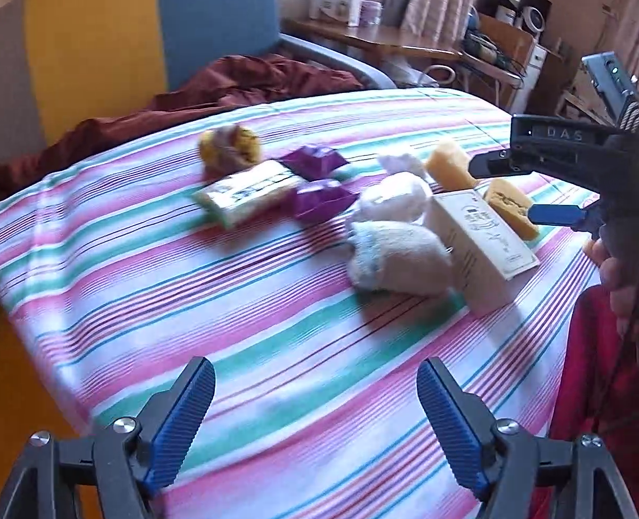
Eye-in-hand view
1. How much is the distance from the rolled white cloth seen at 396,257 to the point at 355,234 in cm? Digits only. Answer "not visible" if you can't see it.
3.6
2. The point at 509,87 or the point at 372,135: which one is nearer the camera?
point at 372,135
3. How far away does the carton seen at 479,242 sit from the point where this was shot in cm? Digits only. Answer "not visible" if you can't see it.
21.9
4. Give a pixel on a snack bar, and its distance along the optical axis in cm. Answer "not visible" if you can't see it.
244,195, 26.6 cm
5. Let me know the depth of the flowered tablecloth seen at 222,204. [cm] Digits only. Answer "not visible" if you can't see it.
not visible
